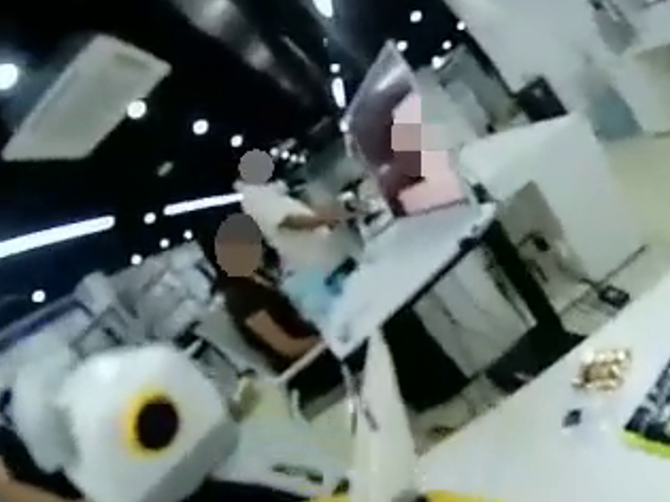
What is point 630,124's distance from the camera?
3247 millimetres

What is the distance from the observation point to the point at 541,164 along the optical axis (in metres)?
1.729

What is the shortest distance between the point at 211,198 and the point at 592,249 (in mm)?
4746

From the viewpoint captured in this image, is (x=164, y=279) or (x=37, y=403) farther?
(x=164, y=279)

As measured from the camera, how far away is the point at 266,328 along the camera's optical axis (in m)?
1.666

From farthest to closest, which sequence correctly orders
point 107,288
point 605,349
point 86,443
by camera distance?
point 107,288 → point 605,349 → point 86,443

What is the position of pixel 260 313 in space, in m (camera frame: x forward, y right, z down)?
(1.687, -0.289, 0.236)

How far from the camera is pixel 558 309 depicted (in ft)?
5.995

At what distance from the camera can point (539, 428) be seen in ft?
1.302

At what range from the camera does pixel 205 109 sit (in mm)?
4356

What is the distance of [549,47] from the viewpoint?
370.0 cm

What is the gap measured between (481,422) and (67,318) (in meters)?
5.404

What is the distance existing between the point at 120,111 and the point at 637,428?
3267 millimetres

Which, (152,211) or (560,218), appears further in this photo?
(152,211)

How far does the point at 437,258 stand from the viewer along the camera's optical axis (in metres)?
0.522

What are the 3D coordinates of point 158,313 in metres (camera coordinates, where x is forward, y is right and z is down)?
(5.058, -2.150, 0.706)

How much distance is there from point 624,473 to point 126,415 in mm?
359

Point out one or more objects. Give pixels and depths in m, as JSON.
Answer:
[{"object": "tube", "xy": [383, 462], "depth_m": 0.105}]
